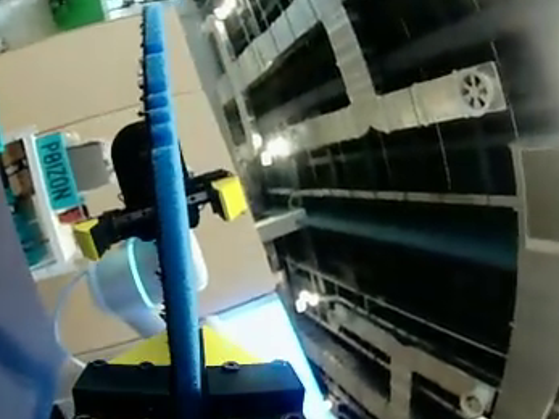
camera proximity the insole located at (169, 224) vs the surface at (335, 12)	the insole located at (169, 224)
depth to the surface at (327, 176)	618 cm
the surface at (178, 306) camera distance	8 cm
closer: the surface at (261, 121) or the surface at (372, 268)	the surface at (372, 268)
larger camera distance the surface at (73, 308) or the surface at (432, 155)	the surface at (432, 155)
